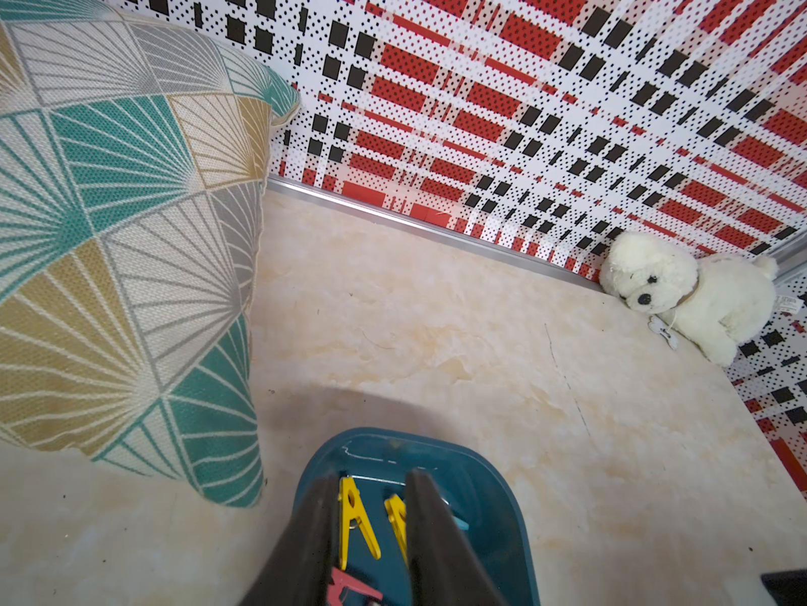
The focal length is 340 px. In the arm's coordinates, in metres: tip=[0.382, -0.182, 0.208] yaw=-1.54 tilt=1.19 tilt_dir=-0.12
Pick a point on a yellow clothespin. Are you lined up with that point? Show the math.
Yellow clothespin: at (352, 513)
Going straight down, the gripper lands at: (272, 559)
Error right in the image ≈ 0.055 m
Error up in the image ≈ 0.027 m
Image right, in the arm's axes = (cos(yaw), sin(yaw)) = (cos(-1.54), sin(-1.54)) = (0.031, -1.000)
Image up, in the arm's axes = (-sin(yaw), cos(yaw)) = (1.000, 0.031)
Move = error right × image right + error up × image up = 0.055 × (0.031, -1.000) + 0.027 × (1.000, 0.031) = (0.029, -0.054) m
Goal = tip + move = (0.382, -0.182) + (0.029, -0.054) = (0.411, -0.236) m
Length of the move = √(0.029² + (-0.054)²) = 0.061 m
Lined up (within 0.02 m)? 0.061 ≥ 0.02, so no
